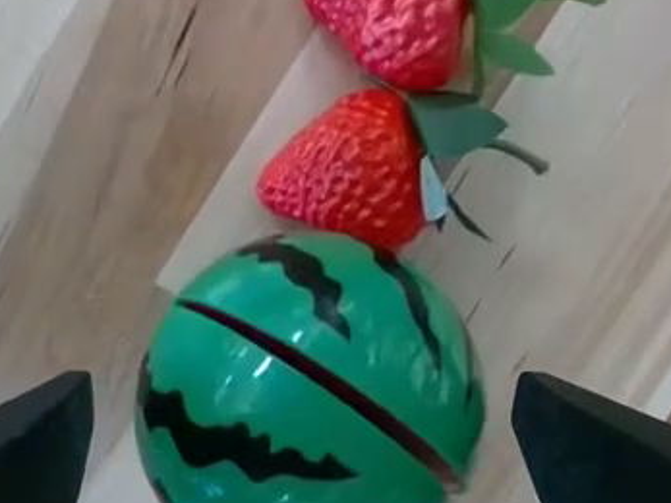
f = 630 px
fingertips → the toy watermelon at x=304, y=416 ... 0.021 meters
